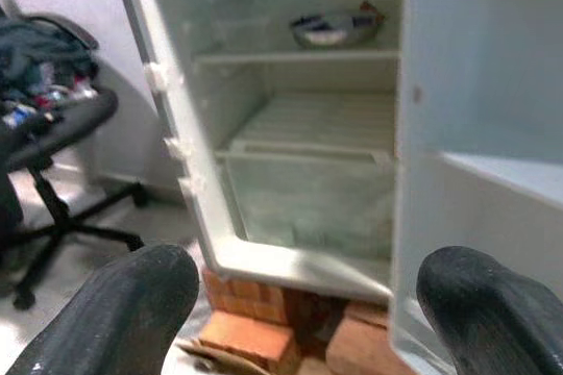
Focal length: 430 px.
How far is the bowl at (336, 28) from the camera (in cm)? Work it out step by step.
Real span ≈ 13.1 cm
Endpoints: (293, 35), (380, 23)
Apparent span = √((380 - 293)² + (35 - 23)²) = 88 px
Depth = focal length × real span / apparent span = 430 × 13.1 / 88 = 64.0 cm
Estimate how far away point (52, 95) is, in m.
1.128
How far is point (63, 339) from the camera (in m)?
0.063
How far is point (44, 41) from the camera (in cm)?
114.1
